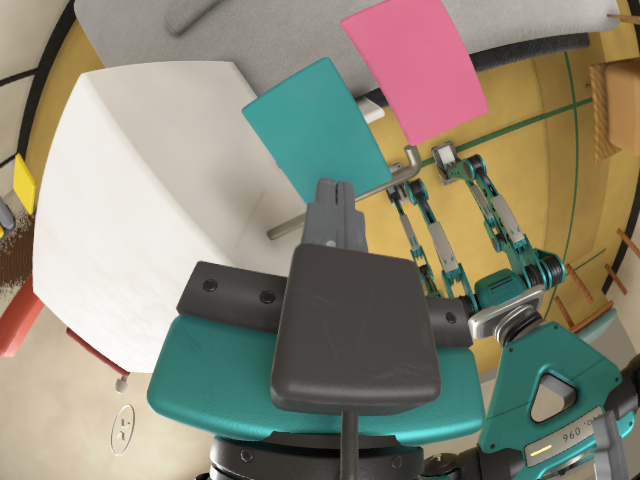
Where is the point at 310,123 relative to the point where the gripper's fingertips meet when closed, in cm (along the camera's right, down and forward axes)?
(-1.4, -5.0, -0.5)

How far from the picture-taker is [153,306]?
322 millimetres

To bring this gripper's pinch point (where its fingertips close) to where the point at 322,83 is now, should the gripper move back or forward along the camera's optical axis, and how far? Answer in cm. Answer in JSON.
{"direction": "back", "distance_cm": 2.2}

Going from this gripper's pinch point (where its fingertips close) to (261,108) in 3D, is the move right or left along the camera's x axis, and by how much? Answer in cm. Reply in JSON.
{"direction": "left", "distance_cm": 4.7}

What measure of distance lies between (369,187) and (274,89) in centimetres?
9.7

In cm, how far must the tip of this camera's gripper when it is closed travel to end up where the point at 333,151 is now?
3.5

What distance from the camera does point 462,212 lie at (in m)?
1.196

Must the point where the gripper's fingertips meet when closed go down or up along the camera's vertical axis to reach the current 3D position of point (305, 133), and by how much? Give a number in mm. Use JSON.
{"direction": "up", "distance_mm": 45}

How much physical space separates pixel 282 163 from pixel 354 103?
0.066 m

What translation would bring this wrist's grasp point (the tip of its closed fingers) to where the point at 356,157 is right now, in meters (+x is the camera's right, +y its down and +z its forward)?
(0.018, -0.031, 0.008)

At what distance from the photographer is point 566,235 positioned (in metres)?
1.206

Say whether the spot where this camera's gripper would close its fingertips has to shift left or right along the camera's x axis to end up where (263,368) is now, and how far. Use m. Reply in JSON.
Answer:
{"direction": "left", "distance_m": 0.021}

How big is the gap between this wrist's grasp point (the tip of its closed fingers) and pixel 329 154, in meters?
0.034

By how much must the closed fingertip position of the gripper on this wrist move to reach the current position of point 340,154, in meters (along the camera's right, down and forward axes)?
(0.006, -0.032, 0.008)

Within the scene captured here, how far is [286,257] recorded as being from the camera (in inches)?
14.46

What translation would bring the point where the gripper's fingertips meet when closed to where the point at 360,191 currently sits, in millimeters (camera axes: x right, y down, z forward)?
(23, -9, 25)

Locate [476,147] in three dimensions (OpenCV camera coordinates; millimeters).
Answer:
(758, -448, 967)

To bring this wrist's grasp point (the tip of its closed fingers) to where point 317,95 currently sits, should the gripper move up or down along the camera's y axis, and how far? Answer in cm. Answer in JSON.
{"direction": "up", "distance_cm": 6.6}

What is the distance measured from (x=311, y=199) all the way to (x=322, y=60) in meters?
0.102

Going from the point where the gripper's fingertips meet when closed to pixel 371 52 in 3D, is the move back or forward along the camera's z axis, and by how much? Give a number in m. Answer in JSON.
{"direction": "back", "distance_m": 0.037}
